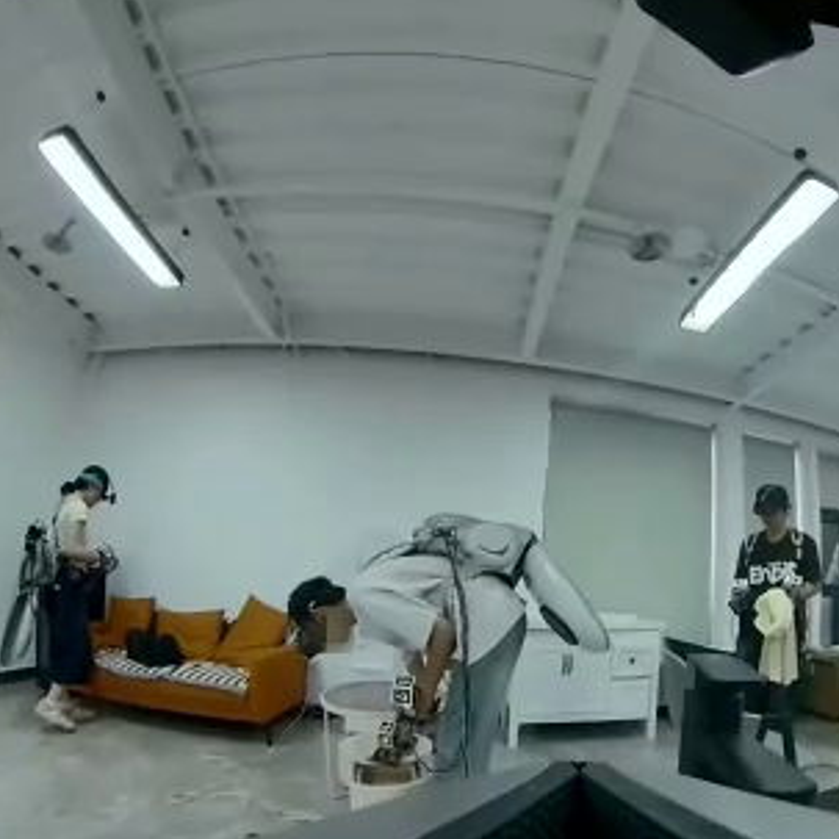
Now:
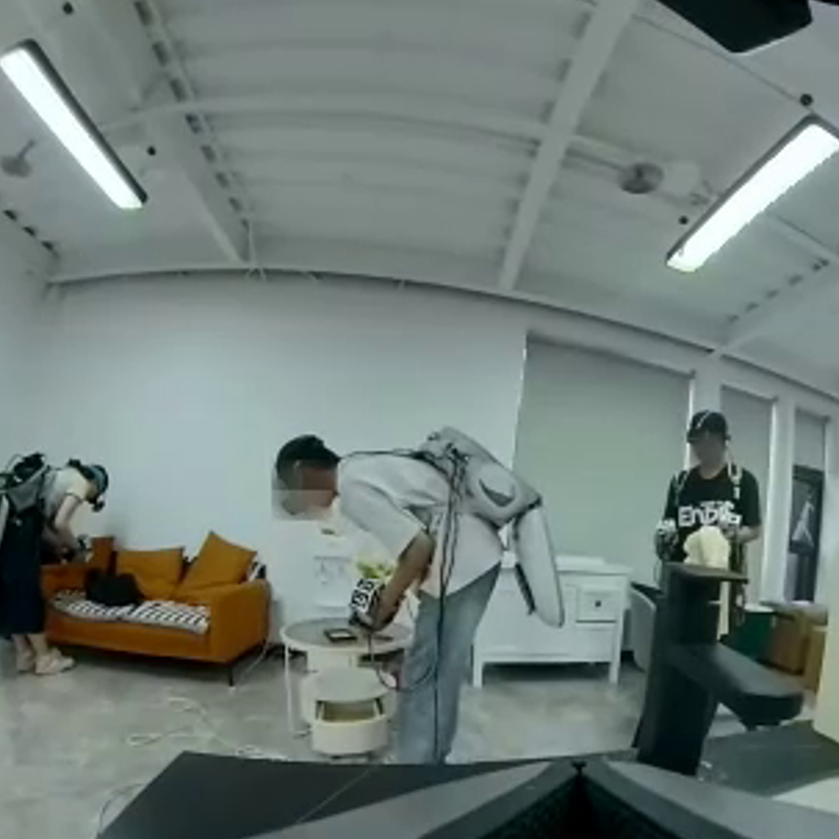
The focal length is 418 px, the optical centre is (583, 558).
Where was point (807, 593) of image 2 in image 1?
out of view
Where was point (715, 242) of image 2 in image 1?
[726, 299]
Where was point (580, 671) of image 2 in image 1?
[616, 729]
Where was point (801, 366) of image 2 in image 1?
[820, 410]
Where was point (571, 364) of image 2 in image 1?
[595, 425]
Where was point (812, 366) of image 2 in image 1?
[831, 409]
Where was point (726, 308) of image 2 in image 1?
[741, 360]
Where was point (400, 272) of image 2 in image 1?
[427, 346]
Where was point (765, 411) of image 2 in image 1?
[788, 457]
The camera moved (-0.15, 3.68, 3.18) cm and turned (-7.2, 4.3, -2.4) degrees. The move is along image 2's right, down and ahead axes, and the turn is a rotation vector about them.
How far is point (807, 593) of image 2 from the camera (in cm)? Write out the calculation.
Match in image 1: out of view, so can't triangulate
Estimated depth ≈ 410.4 cm
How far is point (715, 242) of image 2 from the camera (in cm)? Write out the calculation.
Match in image 1: (726, 299)
Lens distortion: too large to triangulate
Estimated depth ≈ 169.1 cm
